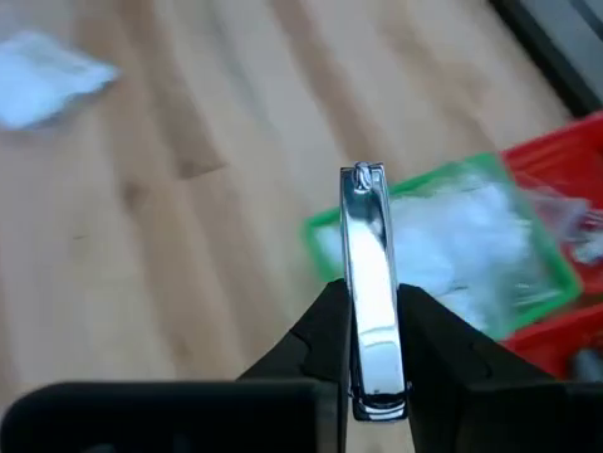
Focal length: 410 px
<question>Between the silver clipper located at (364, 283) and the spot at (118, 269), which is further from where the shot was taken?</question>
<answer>Of the two, the spot at (118, 269) and the silver clipper located at (364, 283), the farther is the spot at (118, 269).</answer>
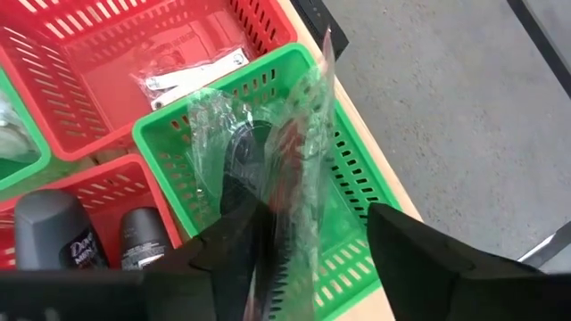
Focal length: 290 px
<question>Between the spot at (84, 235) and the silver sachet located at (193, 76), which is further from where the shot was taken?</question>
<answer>Of the two, the silver sachet located at (193, 76) and the spot at (84, 235), the farther is the silver sachet located at (193, 76).</answer>
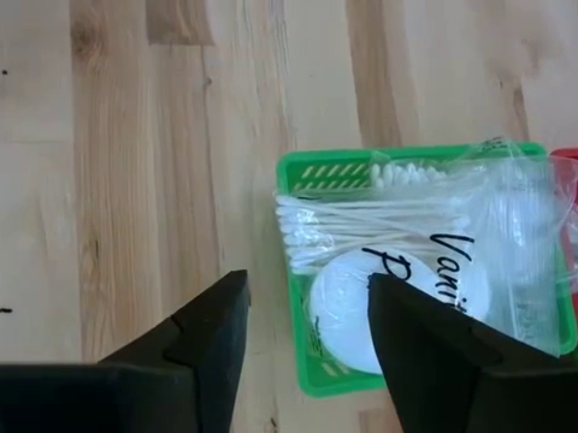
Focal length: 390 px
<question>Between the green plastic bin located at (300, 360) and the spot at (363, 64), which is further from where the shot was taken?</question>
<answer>Of the two, the spot at (363, 64) and the green plastic bin located at (300, 360), the farther is the spot at (363, 64).</answer>
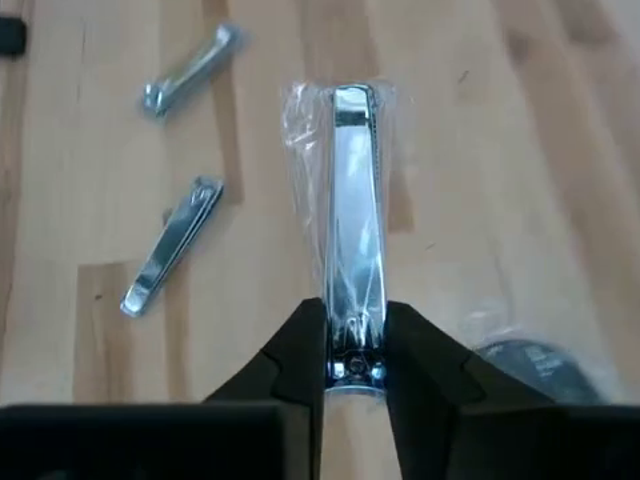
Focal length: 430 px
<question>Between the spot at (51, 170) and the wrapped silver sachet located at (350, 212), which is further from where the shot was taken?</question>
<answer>Of the two, the wrapped silver sachet located at (350, 212) and the spot at (51, 170), the farther is the spot at (51, 170).</answer>
